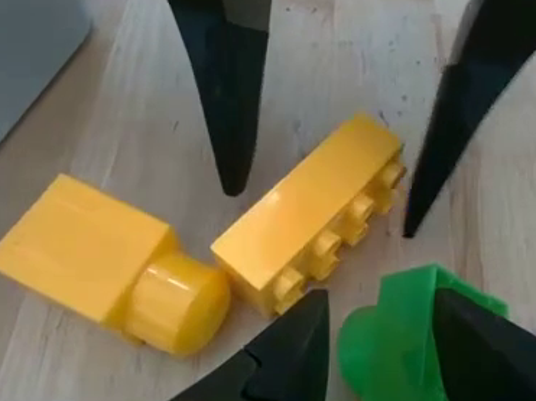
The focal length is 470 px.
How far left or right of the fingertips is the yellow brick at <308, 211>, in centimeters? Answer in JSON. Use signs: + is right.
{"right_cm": -1.8}

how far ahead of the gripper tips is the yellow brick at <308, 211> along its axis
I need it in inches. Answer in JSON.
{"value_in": 1.2}

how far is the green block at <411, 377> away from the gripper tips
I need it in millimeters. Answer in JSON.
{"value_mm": 18}

